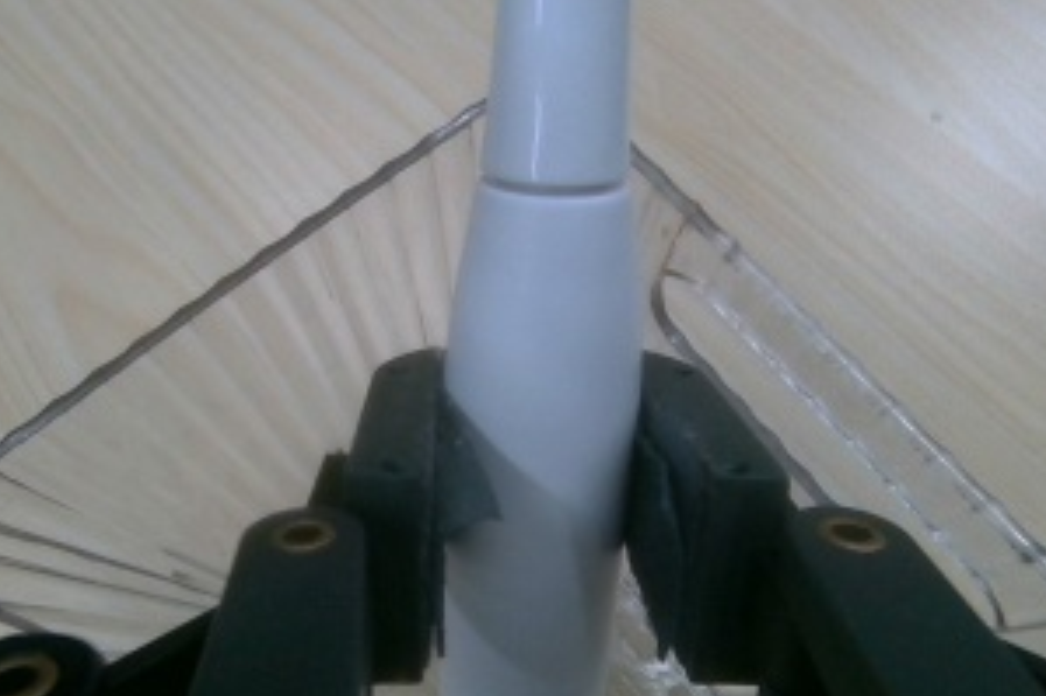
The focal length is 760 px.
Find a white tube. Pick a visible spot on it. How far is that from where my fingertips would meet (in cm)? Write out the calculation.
Where the fingertips would meet: at (520, 404), depth: about 11.2 cm
White tube: at (547, 316), depth: about 8.1 cm
Ahead = object depth - fingertip depth = 8.1 - 11.2 = -3.1 cm
Right of the fingertips: about 0.0 cm
Down from the fingertips: about -1.1 cm
Total distance = sqrt(ahead^2 + right^2 + down^2) = sqrt((-3.1)^2 + 0.0^2 + (-1.1)^2) = 3.3 cm
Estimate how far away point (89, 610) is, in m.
0.19
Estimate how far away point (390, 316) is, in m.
0.21
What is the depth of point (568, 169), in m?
0.08
